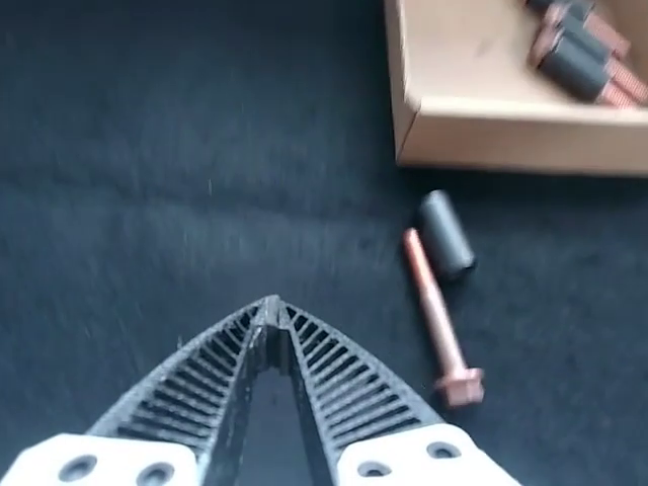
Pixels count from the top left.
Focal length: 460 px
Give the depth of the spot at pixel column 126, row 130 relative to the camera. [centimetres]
26.3 centimetres
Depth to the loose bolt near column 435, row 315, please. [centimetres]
20.2 centimetres
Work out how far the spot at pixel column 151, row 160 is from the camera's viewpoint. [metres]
0.253 metres
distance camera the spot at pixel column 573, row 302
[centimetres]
21.7 centimetres
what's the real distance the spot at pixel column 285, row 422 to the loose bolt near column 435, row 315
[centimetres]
7.8 centimetres
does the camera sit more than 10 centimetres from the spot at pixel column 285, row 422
Yes
